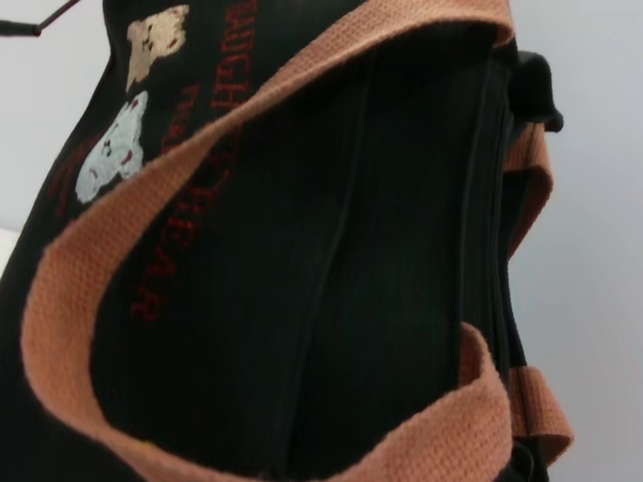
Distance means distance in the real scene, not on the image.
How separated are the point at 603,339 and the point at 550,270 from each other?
79mm

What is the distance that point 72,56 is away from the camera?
2.533 ft

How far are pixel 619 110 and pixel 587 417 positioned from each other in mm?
290

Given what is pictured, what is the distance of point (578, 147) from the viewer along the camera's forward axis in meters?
0.599

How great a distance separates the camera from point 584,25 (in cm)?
61.2

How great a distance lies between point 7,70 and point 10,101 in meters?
0.037

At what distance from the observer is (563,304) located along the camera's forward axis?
587 millimetres

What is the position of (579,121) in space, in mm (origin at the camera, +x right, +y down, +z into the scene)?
(246, -119, 602)

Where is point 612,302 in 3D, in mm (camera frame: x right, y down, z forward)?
(263, 56, 568)

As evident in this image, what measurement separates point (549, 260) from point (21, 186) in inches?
25.07

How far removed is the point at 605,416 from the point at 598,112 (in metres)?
0.286

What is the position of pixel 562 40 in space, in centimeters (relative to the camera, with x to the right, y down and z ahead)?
(23.6, -20.4, 62.1)

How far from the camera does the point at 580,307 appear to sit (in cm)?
58.0

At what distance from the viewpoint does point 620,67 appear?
590 mm

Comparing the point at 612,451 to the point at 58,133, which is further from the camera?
the point at 58,133

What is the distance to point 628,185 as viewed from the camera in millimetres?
574

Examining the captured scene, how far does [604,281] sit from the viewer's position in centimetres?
57.3

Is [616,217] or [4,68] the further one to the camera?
[4,68]

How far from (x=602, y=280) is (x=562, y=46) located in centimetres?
23.9

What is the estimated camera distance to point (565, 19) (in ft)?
2.041

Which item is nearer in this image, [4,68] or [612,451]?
[612,451]
